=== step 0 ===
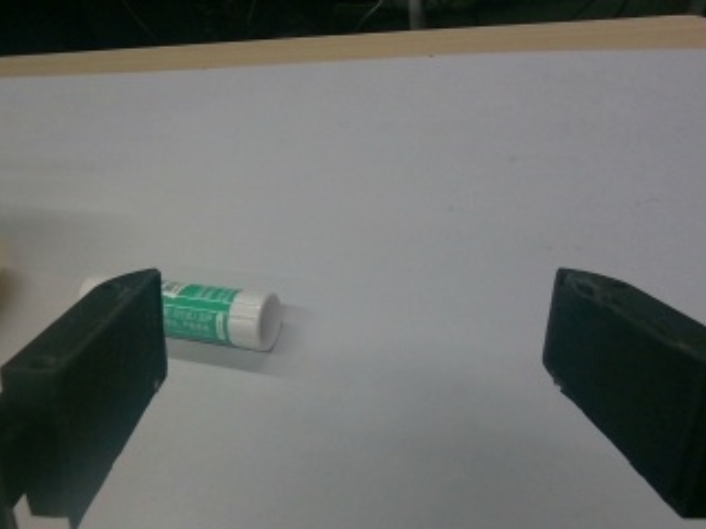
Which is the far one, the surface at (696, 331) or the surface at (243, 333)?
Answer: The surface at (243, 333)
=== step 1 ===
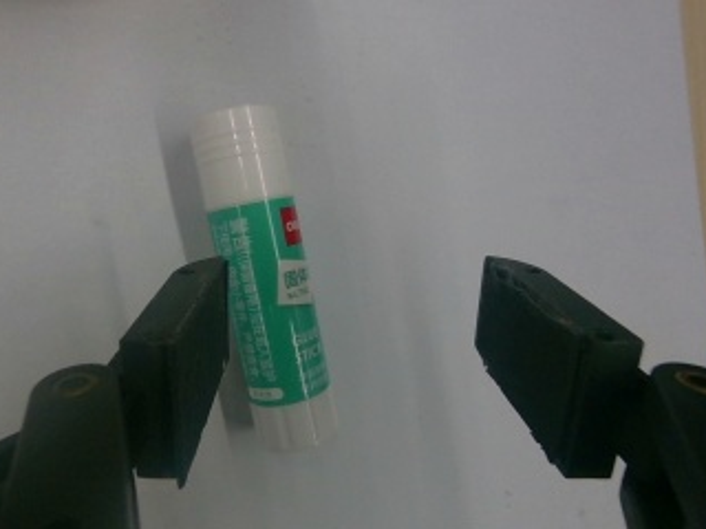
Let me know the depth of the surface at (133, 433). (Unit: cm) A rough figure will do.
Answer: 7 centimetres
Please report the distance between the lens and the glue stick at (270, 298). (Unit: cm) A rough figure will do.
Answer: 13 centimetres
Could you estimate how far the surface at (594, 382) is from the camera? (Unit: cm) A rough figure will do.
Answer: 7 centimetres
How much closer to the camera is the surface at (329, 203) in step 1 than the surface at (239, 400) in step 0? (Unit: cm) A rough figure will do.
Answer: 4 centimetres
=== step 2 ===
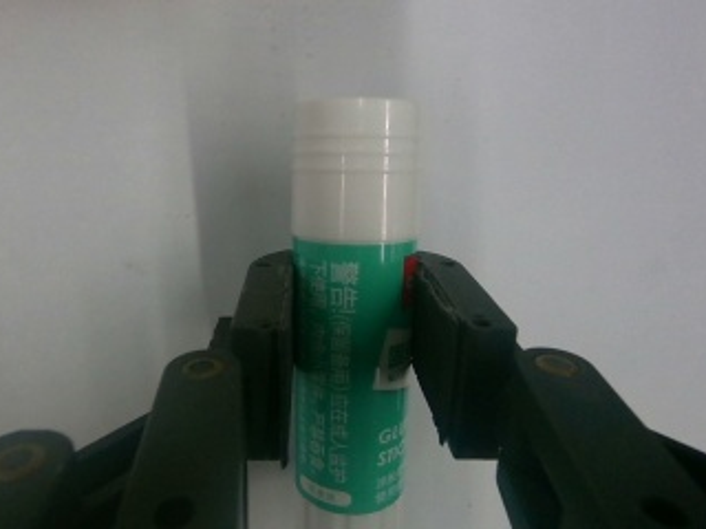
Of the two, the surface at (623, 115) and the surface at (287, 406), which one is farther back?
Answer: The surface at (623, 115)
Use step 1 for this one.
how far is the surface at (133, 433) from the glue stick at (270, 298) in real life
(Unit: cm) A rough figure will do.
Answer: 6 centimetres
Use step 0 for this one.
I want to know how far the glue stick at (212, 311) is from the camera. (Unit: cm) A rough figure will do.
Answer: 20 centimetres
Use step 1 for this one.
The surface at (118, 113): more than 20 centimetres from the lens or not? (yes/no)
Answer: No
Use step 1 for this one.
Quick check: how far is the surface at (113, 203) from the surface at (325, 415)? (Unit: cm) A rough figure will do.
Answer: 9 centimetres
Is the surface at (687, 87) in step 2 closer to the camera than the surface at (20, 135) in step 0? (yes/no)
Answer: Yes
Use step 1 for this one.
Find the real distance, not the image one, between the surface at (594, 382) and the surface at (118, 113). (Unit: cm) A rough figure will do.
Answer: 13 centimetres
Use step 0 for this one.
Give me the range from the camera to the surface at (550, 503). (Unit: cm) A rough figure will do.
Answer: 16 centimetres
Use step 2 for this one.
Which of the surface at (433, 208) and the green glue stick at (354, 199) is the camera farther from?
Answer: The surface at (433, 208)
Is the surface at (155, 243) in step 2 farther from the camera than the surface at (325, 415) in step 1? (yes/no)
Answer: No
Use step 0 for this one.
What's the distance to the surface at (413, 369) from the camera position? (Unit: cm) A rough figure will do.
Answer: 20 centimetres
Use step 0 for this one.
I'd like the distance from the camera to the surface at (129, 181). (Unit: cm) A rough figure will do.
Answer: 32 centimetres
